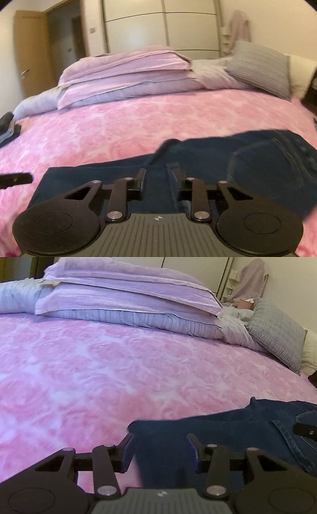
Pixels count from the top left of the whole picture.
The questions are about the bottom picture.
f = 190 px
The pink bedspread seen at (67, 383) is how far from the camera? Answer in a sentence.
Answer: The distance from the camera to the pink bedspread seen at (67, 383) is 309 mm.
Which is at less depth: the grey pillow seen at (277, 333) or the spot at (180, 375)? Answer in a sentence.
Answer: The grey pillow seen at (277, 333) and the spot at (180, 375) differ in depth, and the closer of them is the spot at (180, 375).
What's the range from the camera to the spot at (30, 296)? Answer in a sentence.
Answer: From the look of it, the spot at (30, 296) is 534 mm from the camera.
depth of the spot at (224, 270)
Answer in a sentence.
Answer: The distance from the camera to the spot at (224, 270) is 1896 mm.
